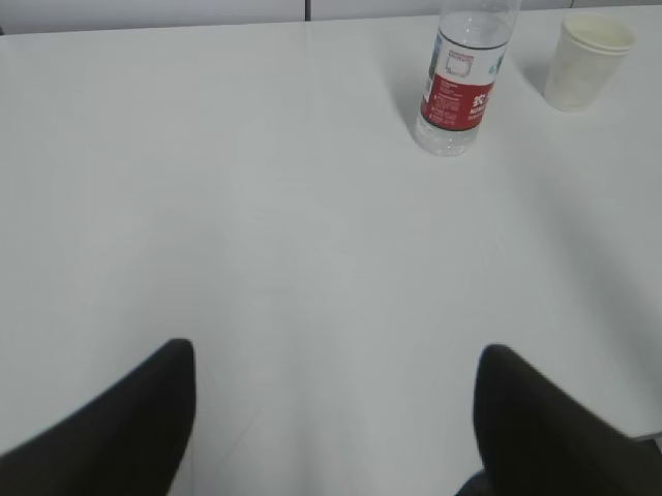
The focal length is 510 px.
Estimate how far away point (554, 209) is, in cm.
46.9
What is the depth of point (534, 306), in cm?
39.8
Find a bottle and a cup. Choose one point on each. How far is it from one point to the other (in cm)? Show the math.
Bottle: pixel (474, 31), depth: about 41.8 cm
Cup: pixel (594, 43), depth: about 50.1 cm
Difference in the image plane: about 14.1 cm
Depth difference = 50.1 - 41.8 = 8.3 cm
Straight-line distance = sqrt(difference in the image plane^2 + depth difference^2) = sqrt(14.1^2 + 8.3^2) = 16.4 cm
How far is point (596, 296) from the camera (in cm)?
40.7
